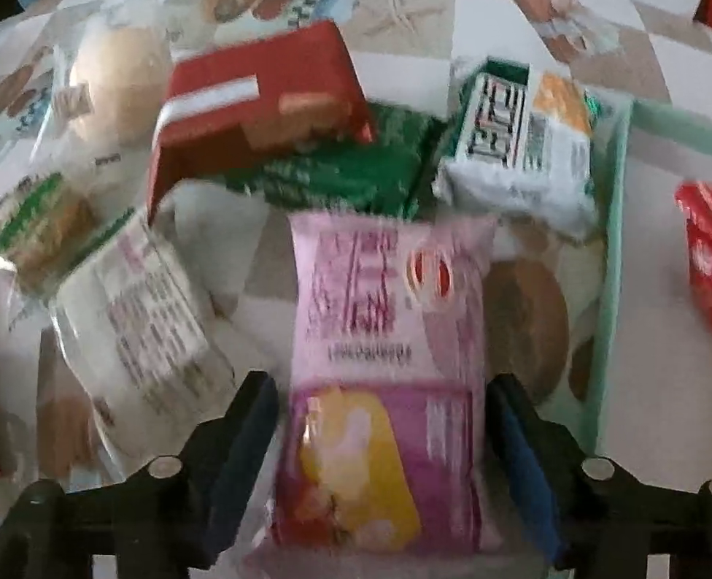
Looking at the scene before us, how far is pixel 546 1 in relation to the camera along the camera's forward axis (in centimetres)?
20.9

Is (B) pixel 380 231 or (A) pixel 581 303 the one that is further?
(A) pixel 581 303

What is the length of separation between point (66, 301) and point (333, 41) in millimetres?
122

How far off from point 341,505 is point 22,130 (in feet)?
0.860

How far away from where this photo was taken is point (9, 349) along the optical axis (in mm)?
141

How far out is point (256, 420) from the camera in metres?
0.103

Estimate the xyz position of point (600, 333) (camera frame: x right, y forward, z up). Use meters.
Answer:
(0.074, 0.121, -0.014)

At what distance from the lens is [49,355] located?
14.0 centimetres

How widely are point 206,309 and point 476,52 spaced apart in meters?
0.172

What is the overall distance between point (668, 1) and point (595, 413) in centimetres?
32.6

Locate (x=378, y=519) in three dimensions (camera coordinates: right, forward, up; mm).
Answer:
(4, 89, -50)

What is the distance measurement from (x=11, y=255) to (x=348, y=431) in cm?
14.1

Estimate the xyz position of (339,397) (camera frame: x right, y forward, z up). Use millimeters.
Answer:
(-4, 100, -25)

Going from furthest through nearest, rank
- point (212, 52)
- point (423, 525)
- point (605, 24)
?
1. point (605, 24)
2. point (212, 52)
3. point (423, 525)

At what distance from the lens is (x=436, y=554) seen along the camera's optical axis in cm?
8.8

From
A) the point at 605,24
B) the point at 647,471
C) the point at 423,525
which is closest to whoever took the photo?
the point at 423,525

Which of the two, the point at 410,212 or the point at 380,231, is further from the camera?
the point at 410,212

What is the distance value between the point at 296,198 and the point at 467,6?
0.158 m

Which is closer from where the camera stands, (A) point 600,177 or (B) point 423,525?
(B) point 423,525

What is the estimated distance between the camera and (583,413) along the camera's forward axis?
122 millimetres

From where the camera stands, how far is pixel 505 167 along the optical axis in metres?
0.136

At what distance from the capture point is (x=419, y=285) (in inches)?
4.37

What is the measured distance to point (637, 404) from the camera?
0.389 ft
